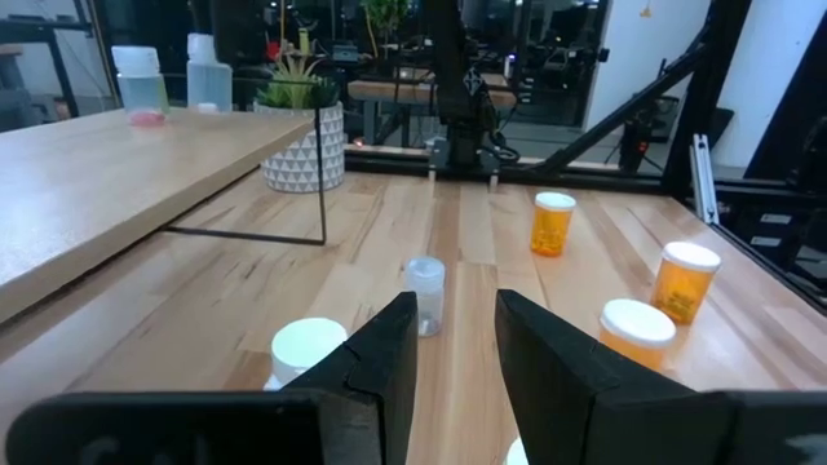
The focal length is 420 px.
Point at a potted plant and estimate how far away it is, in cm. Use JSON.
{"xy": [288, 97], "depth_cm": 59.6}
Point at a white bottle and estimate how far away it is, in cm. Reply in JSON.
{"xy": [208, 72], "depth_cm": 34.6}
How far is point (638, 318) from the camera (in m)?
0.275
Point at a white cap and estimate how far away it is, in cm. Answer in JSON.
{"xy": [633, 320], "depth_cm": 27.2}
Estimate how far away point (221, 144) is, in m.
0.320
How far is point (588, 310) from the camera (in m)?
0.403
